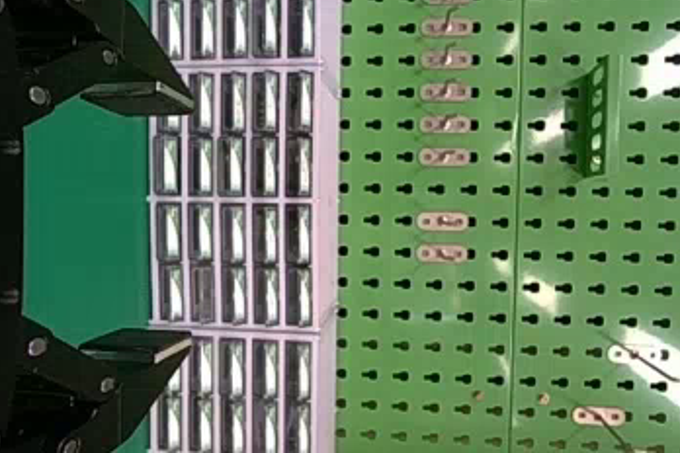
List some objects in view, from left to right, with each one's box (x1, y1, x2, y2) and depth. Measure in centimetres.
1. metallic rectangular part: [152, 135, 182, 195]; 52.2 cm
2. metallic rectangular part: [190, 137, 215, 195]; 52.6 cm
3. metallic rectangular part: [217, 137, 246, 197]; 52.2 cm
4. metallic rectangular part: [221, 268, 248, 324]; 52.8 cm
5. metallic rectangular part: [221, 72, 248, 133]; 52.1 cm
6. metallic rectangular part: [252, 137, 279, 197]; 51.8 cm
7. metallic rectangular part: [252, 70, 279, 133]; 51.9 cm
8. metallic rectangular part: [285, 137, 313, 197]; 51.3 cm
9. metallic rectangular part: [285, 205, 313, 266]; 52.2 cm
10. metallic rectangular part: [287, 70, 315, 133]; 51.4 cm
11. metallic rectangular part: [287, 268, 313, 328]; 52.1 cm
12. metallic rectangular part: [416, 244, 469, 264]; 66.0 cm
13. metallic rectangular part: [416, 213, 469, 232]; 65.9 cm
14. metallic rectangular part: [418, 148, 471, 166]; 65.5 cm
15. metallic rectangular part: [420, 80, 471, 103]; 64.9 cm
16. metallic rectangular part: [422, 18, 473, 37]; 64.8 cm

